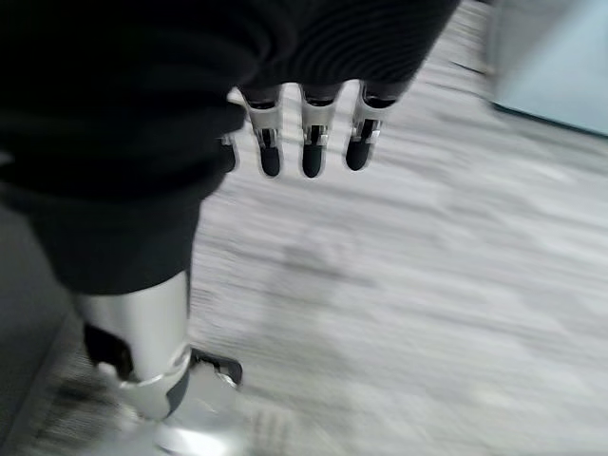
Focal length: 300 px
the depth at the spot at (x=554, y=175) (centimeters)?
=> about 76.3 cm
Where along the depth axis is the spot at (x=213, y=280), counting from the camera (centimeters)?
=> about 63.0 cm
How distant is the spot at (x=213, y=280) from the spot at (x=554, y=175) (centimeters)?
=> about 88.2 cm
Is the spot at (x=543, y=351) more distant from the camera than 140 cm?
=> nope
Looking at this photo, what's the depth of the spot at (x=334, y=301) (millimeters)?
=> about 621 mm
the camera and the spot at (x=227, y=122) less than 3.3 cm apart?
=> nope
